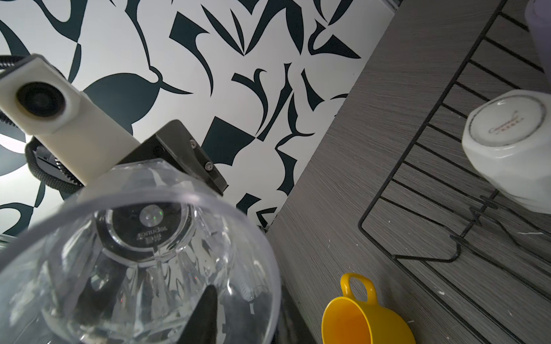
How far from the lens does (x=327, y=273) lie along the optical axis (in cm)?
47.0

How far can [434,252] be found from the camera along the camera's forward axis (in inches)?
13.26

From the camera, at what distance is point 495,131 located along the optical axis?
0.212 metres

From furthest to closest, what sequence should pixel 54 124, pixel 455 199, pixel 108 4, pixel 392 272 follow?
pixel 108 4 > pixel 392 272 > pixel 455 199 > pixel 54 124

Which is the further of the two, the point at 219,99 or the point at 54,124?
the point at 219,99

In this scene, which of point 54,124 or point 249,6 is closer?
point 54,124

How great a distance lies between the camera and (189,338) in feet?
0.209

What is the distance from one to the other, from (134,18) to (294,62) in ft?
1.232

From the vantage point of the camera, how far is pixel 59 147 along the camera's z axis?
131mm

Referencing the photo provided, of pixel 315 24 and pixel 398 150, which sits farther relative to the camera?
pixel 315 24

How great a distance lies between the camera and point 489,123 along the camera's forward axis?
0.216 metres

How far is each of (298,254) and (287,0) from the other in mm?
557

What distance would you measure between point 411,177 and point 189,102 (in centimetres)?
49.0

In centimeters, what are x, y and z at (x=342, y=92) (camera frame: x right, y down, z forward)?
(18.1, -20.9, 65.1)

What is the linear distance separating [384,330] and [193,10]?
24.47 inches

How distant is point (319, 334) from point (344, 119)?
560mm

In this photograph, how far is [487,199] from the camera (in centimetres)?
25.9

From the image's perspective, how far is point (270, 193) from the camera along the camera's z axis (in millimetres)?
712

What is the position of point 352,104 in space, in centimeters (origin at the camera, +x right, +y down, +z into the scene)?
(18.5, -15.6, 57.6)

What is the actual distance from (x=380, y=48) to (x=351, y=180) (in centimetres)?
32.1

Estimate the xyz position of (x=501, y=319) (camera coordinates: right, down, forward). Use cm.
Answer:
(23.6, 14.5, 27.2)

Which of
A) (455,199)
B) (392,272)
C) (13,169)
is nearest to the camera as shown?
(455,199)

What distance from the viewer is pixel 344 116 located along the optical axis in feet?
1.916
